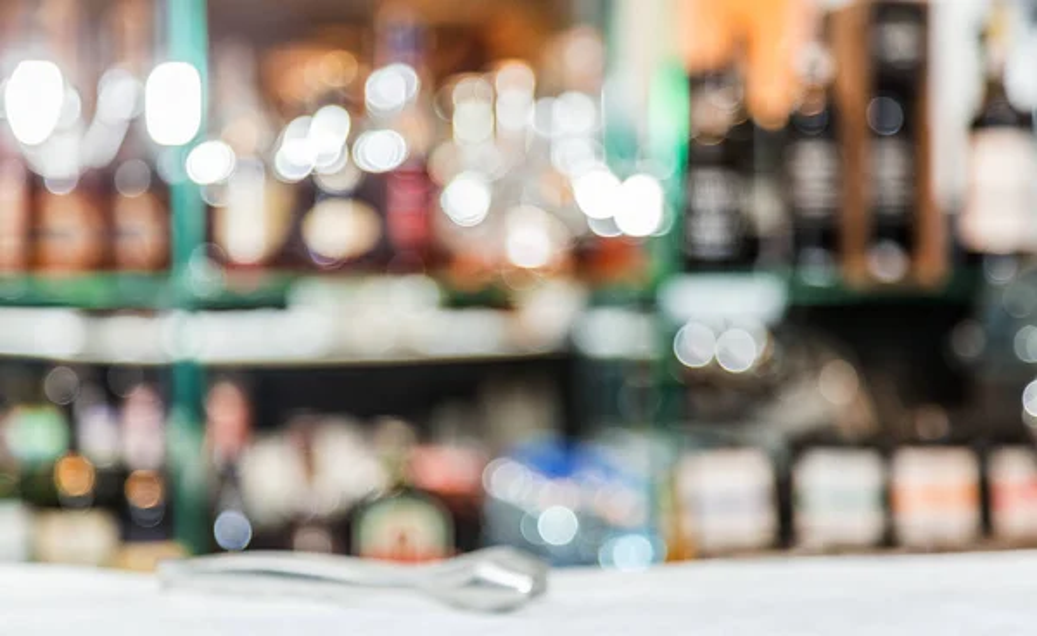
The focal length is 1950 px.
Straight-line distance, the point at (854,50) to the silver utensil seen at (353,576): 1.20 meters.
Straight-line distance, the bottle label seen at (1001,192) to the liquor bottle seen at (814,171): 0.20 meters.
Straight-line distance, the point at (875,277) to the point at (761,2): 0.39 meters.
The point at (761,2) lies at roughly 2.25 meters from the camera.
The silver utensil seen at (353,576) appears at a camera distance of 1.06 meters.
The bottle label seen at (1001,192) appears at a camera distance of 2.06 meters.
In camera coordinates, the liquor bottle seen at (814,171) has a depth of 2.07 meters.
Relative to the camera, the point at (40,508) sits at a depth of 2.28 meters.
